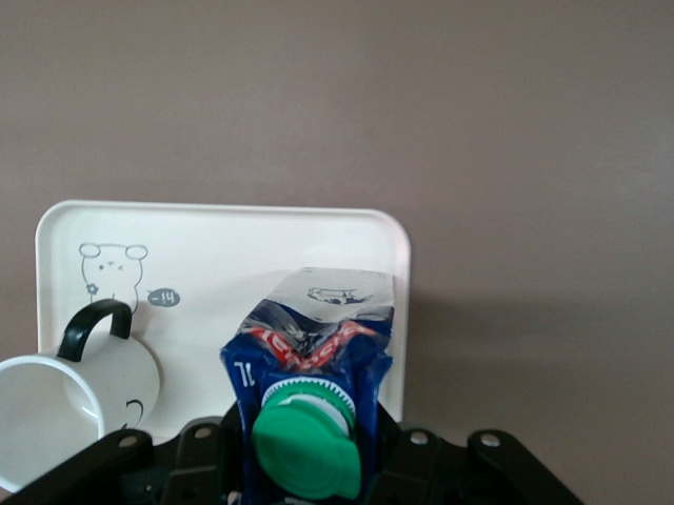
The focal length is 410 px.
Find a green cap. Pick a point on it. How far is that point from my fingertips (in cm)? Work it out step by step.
Where the fingertips would meet: at (312, 402), depth: about 16.4 cm
Green cap: at (305, 447), depth: about 11.2 cm
Forward = object depth - fingertip depth = 11.2 - 16.4 = -5.2 cm
Right of the fingertips: about 0.2 cm
Down from the fingertips: about -0.6 cm
Total distance = sqrt(forward^2 + right^2 + down^2) = sqrt((-5.2)^2 + 0.2^2 + (-0.6)^2) = 5.2 cm
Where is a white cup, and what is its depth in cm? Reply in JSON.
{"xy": [64, 399], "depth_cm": 32.9}
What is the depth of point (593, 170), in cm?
31.7
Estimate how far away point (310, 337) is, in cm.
14.5
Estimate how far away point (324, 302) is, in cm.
20.6
